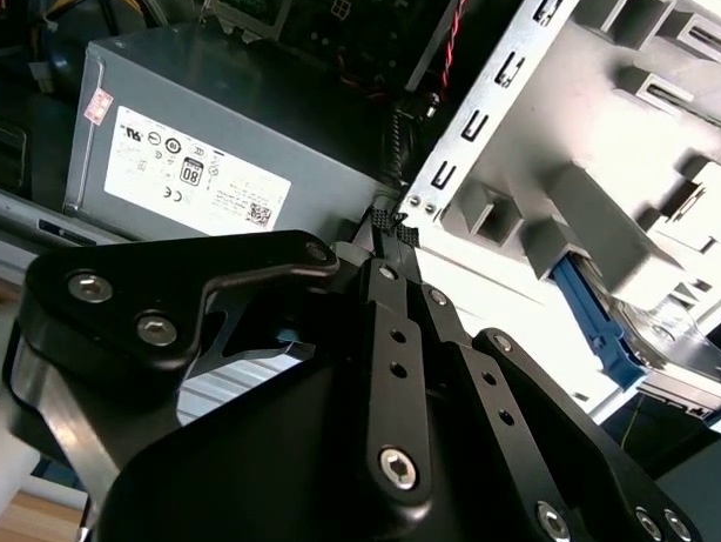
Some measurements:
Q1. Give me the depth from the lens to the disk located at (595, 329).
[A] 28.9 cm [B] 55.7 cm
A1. [A] 28.9 cm

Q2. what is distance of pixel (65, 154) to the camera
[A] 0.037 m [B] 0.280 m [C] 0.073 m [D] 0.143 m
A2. [B] 0.280 m

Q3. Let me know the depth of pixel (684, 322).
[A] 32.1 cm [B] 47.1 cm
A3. [A] 32.1 cm

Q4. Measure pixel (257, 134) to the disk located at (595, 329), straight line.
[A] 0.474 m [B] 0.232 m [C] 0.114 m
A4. [B] 0.232 m

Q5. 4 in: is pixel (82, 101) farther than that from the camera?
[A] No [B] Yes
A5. [B] Yes

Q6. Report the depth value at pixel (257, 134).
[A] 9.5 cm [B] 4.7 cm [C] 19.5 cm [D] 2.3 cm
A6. [C] 19.5 cm

